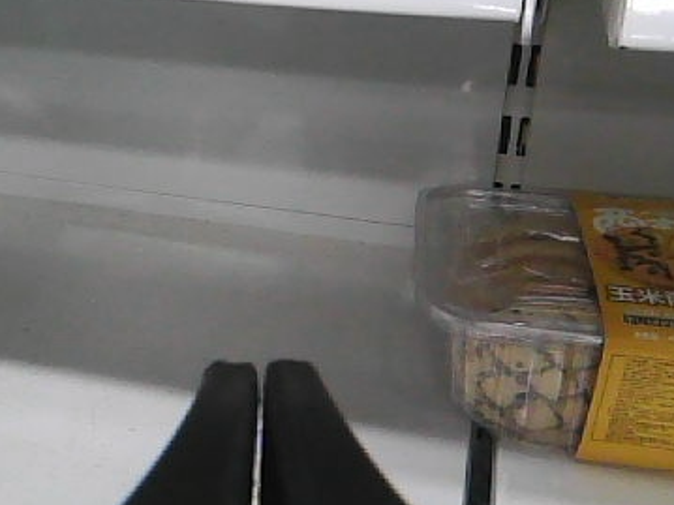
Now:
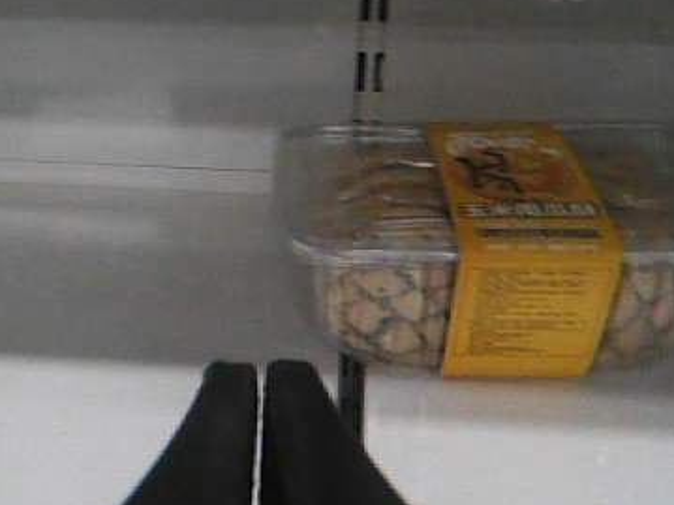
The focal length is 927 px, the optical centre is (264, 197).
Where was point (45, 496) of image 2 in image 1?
out of view
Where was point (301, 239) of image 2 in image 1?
[439, 305]
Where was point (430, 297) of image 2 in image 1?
[571, 378]
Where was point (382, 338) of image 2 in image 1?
[516, 413]
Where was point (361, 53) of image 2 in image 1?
[506, 116]
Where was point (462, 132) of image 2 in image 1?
[611, 208]
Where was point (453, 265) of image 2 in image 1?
[597, 349]
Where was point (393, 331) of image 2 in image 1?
[529, 407]
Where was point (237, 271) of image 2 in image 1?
[368, 324]
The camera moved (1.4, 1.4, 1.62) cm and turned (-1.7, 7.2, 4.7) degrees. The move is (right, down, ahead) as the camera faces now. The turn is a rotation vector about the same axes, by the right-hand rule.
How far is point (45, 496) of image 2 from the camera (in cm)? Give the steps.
Match in image 1: out of view, so can't triangulate
Depth by eye ≈ 41.9 cm
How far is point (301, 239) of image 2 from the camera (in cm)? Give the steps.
Match in image 1: (439, 305)
Lens distortion: small
Corrected for the turn = (439, 305) rotated by (1.7, -7.2, -4.7) degrees = (327, 266)
Parallax in y = 266 - 239 = 27 px
Pixels from centre = 266 - 197 = 69 px
Depth = (focal length · move down - pixels from centre · move ahead) / parallax = (927 · 1.4 - 69 · 1.62) / 27 = (1297.8 - 111.78) / 27 = 1186.02 / 27 = 43.9 cm
